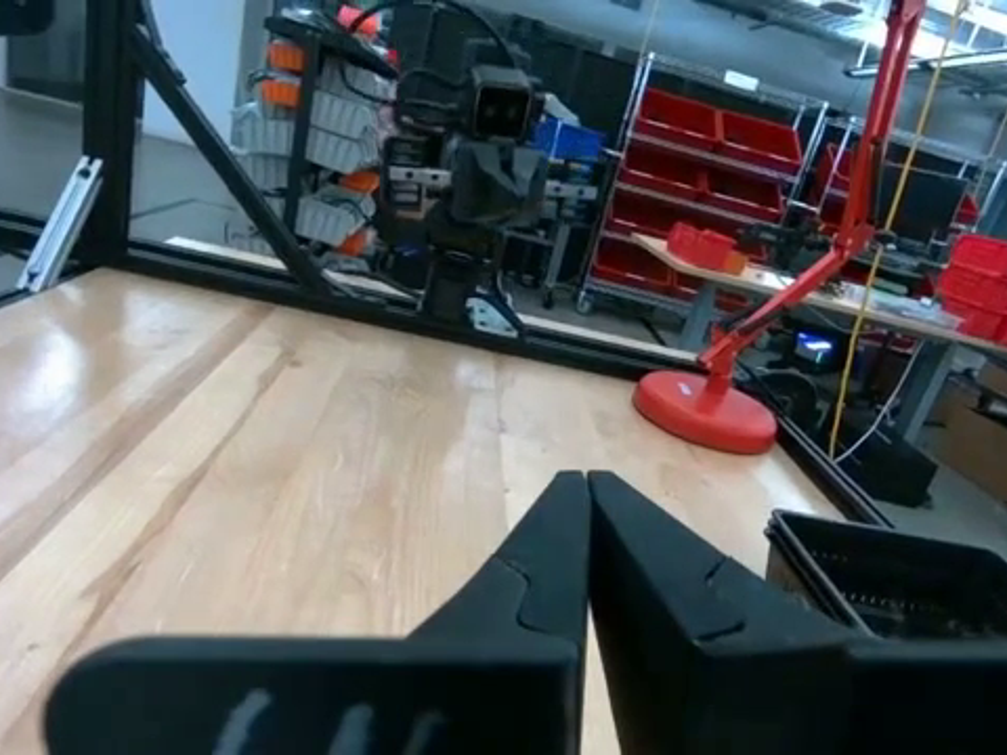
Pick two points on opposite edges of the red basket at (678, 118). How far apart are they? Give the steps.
True size ≈ 51.4 cm
Edge pixels: (641, 109), (717, 131)
Apparent size = √((717 − 641)² + (131 − 109)²) = 79 px
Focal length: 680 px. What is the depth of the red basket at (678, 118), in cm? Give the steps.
Distance = focal length × true size ÷ apparent size = 680 × 51.4 ÷ 79 = 442.4 cm
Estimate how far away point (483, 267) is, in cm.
74.0
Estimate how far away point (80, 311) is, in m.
0.584
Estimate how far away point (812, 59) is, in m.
4.737
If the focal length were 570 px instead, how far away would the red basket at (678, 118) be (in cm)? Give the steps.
Distance = focal length × true size ÷ apparent size = 570 × 51.4 ÷ 79 = 370.9 cm
